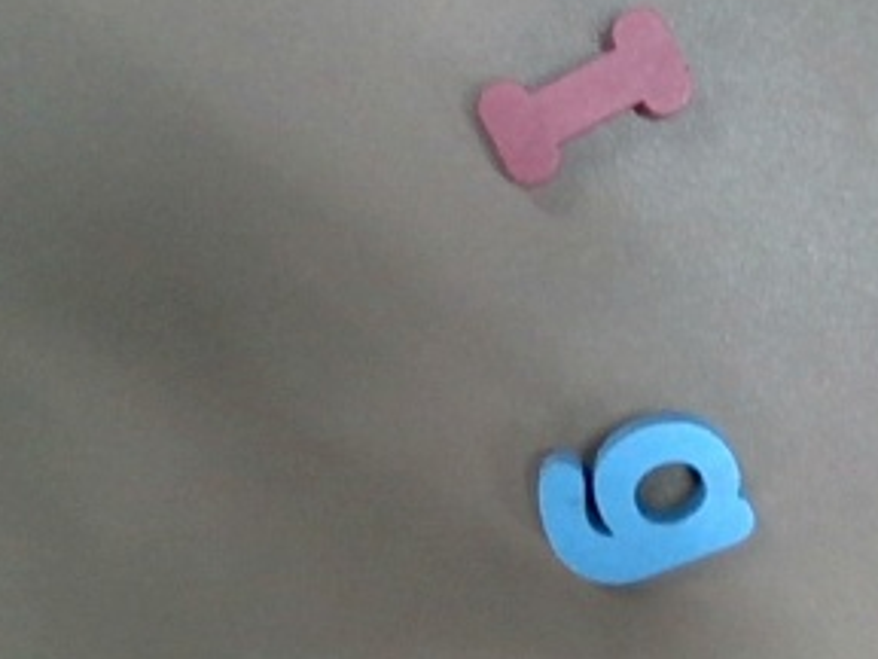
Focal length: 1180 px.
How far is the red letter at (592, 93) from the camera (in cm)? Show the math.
True span: about 3.2 cm
Endpoints: (491, 148), (677, 48)
Apparent span = sqrt((677 - 491)^2 + (148 - 48)^2) = 211 px
Distance = focal length * true span / apparent span = 1180 * 3.2 / 211 = 17.9 cm
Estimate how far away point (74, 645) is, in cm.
19.2
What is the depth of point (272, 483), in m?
0.19
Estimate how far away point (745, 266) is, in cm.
19.2
